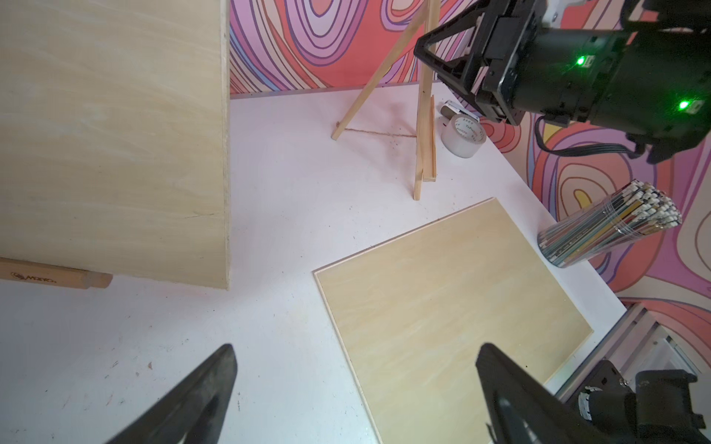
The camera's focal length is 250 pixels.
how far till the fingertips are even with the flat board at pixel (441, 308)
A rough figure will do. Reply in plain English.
Only counting the approach direction, the flat board at pixel (441, 308) is forward of the fingertip plane by 24 cm.
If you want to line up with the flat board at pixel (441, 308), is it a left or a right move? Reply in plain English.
From the hand's current position, the flat board at pixel (441, 308) is to the right.
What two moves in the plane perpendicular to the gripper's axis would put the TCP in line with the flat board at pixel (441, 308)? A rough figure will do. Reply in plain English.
The in-plane displacement from the gripper axis to the flat board at pixel (441, 308) amounts to 14 cm to the right and 22 cm down.
